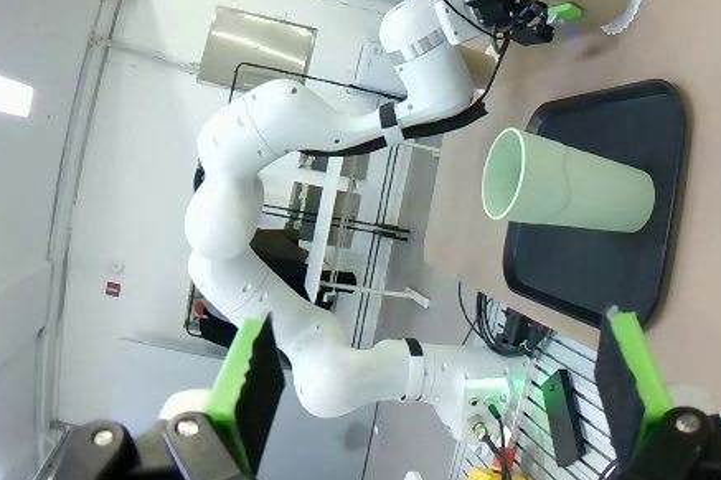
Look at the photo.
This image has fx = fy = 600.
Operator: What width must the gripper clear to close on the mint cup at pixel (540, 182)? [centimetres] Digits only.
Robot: 7.0
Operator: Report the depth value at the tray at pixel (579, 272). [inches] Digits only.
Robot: 26.1
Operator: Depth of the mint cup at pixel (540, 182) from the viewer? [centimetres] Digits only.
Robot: 51.0
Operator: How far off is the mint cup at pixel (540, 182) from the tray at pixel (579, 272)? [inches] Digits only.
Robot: 8.3
